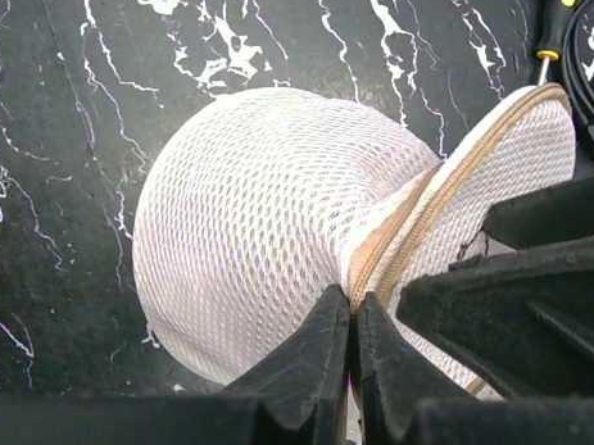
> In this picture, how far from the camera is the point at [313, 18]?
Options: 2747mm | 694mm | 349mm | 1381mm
349mm
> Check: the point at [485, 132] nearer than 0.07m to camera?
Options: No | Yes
No
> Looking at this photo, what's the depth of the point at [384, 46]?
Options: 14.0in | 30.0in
14.0in
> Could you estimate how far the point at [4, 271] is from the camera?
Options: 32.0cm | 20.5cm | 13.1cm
32.0cm
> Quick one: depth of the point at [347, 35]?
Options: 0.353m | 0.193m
0.353m
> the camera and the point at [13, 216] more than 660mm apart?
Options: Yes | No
No
